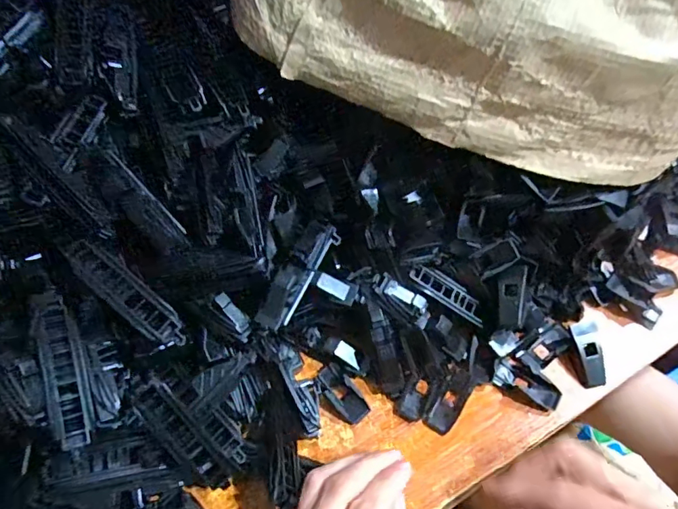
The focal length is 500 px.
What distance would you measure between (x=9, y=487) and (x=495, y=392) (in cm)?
28.1

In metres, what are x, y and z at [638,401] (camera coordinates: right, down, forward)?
(0.270, 0.132, 0.451)

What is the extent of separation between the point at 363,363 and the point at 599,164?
0.192 metres

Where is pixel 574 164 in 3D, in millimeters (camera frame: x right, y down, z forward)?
(141, -54, 300)

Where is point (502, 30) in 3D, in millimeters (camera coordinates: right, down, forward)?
(80, -110, 246)

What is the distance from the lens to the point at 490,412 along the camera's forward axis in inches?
12.61

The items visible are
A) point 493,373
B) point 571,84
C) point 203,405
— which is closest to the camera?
point 571,84

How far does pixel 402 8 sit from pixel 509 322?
7.85 inches

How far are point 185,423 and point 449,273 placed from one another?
19.0cm

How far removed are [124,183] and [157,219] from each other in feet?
0.088

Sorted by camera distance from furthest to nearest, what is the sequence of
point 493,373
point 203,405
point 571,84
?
point 493,373 > point 203,405 > point 571,84

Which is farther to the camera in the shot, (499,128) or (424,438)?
(424,438)

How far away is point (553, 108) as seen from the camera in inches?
10.73

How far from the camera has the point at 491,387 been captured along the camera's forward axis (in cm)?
32.6

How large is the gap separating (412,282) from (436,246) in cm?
3.0

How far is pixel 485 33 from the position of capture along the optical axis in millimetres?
249

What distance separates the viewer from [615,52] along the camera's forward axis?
0.798 ft

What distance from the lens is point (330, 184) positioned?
0.330m

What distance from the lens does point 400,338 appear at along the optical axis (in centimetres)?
31.9

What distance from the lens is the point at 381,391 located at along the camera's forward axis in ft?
1.080

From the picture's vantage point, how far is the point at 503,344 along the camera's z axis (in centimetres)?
32.8

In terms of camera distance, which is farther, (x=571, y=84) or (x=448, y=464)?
(x=448, y=464)
